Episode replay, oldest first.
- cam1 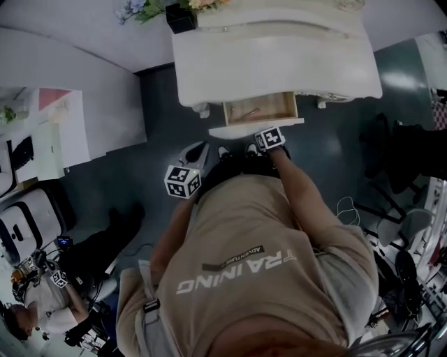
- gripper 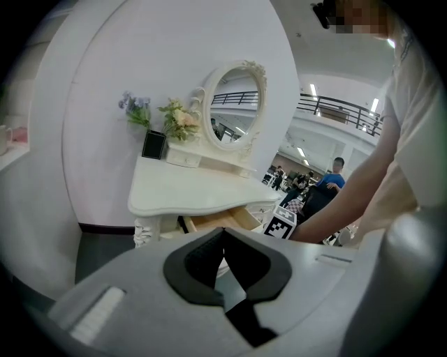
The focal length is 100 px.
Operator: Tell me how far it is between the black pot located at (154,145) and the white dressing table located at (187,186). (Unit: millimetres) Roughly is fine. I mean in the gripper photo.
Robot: 264
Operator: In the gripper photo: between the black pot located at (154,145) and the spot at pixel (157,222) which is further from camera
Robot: black pot located at (154,145)
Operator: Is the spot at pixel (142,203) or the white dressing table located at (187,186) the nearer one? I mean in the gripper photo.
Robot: spot at pixel (142,203)
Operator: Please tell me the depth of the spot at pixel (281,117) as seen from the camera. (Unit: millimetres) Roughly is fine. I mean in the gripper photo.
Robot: 986
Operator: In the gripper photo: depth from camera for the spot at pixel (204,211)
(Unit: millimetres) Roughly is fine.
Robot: 307
